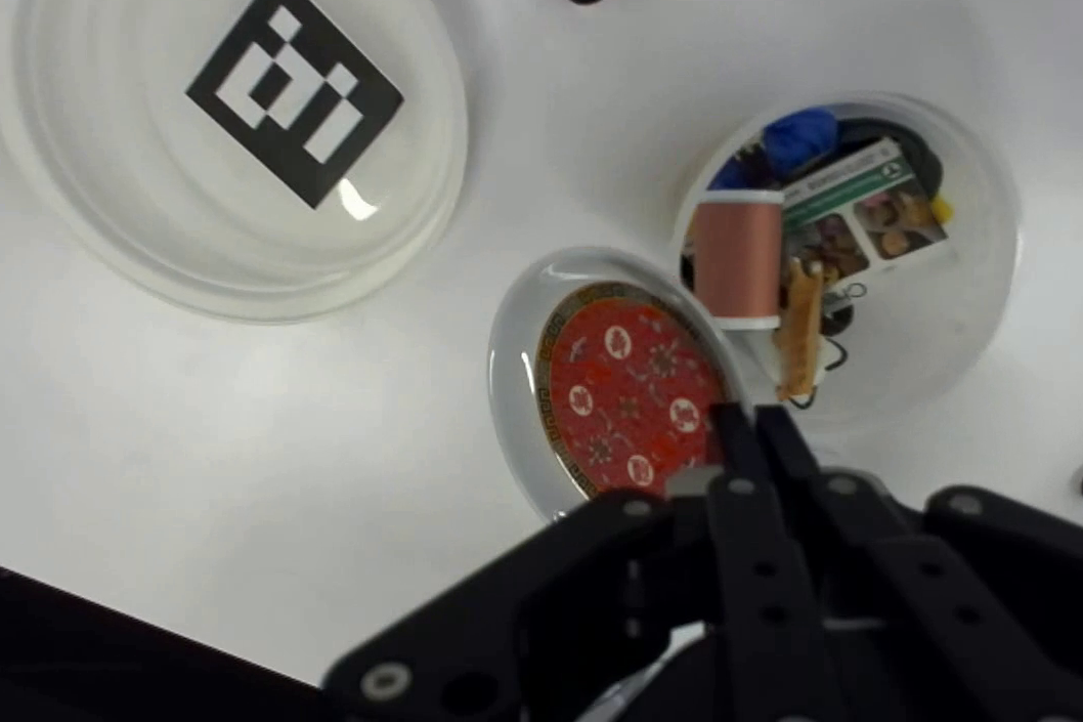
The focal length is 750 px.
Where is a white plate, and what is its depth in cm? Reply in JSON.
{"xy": [166, 220], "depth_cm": 27.1}
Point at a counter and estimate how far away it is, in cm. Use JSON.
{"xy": [366, 446], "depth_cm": 32.5}
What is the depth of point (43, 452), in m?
0.31
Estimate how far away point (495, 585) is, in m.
0.10
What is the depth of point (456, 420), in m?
0.33
